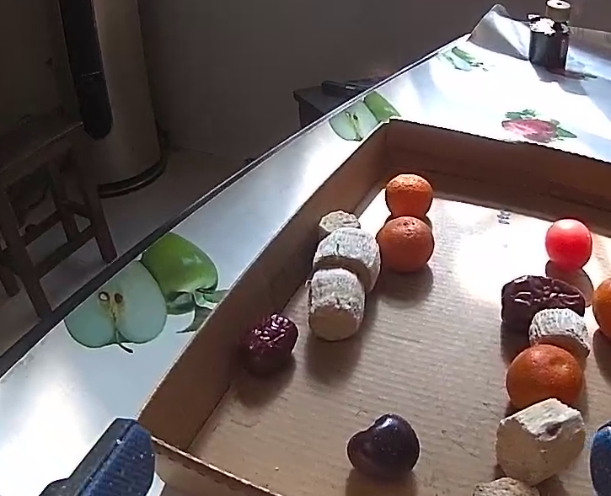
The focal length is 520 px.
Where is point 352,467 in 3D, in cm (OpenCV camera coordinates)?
(1.7, 8.8, 19.5)

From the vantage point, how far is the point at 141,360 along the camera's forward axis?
246 mm

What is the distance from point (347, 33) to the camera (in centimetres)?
151.9

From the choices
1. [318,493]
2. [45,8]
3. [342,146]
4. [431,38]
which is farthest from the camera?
[45,8]

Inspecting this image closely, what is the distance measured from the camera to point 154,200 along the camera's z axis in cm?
187.0

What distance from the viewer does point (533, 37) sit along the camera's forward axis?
0.632 metres

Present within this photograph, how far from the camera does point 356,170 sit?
0.348m

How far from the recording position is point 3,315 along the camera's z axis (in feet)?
4.641

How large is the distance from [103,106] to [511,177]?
1707 mm

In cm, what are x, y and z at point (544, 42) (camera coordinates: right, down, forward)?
(32.1, -29.0, 62.1)

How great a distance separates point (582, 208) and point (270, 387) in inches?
10.07

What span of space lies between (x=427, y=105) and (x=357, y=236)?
28.3cm

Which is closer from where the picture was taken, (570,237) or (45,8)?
(570,237)

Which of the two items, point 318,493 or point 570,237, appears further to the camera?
point 570,237

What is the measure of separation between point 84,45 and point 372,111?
5.078 feet

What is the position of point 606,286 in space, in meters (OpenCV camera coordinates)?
(0.150, 0.019, 0.229)

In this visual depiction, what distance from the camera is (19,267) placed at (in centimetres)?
131.7

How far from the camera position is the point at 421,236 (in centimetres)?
27.9

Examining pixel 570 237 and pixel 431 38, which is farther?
pixel 431 38

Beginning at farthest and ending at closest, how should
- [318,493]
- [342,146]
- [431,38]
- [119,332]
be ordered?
[431,38], [342,146], [119,332], [318,493]

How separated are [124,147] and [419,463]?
6.221ft

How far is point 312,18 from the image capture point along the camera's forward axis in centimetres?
155.5

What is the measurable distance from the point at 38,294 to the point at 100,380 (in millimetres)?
1330
